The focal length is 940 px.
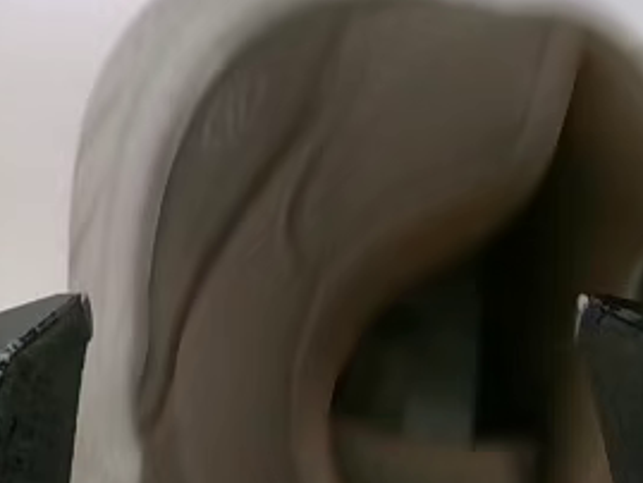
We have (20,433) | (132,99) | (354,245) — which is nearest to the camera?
(20,433)

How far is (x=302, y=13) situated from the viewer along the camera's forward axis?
5.75 inches

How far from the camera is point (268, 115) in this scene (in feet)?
0.444

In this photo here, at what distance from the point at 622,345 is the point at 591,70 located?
4.3 centimetres

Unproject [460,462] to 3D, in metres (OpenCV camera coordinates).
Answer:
(0.021, 0.034, 0.144)

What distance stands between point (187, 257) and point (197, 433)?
0.027 meters

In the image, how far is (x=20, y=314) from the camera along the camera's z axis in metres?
0.090

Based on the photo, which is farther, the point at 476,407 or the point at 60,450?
the point at 476,407

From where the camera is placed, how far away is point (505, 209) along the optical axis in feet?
0.412

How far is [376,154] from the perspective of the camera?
0.121 meters

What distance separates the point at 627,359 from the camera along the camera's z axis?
0.315 ft

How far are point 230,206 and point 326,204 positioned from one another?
0.057ft

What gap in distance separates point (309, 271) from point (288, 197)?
0.45 inches

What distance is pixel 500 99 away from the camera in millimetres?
122

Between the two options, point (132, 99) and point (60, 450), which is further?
point (132, 99)

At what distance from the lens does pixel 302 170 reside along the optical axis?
0.418ft

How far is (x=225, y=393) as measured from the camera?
4.94 inches

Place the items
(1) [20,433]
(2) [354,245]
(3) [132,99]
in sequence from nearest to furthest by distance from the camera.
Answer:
(1) [20,433]
(2) [354,245]
(3) [132,99]

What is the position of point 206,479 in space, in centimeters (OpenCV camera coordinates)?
(-1.5, 3.2, 12.5)

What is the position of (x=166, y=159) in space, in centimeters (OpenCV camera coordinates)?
(-2.4, -1.3, 14.6)

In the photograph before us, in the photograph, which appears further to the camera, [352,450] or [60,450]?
[352,450]

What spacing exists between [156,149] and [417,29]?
1.85 inches
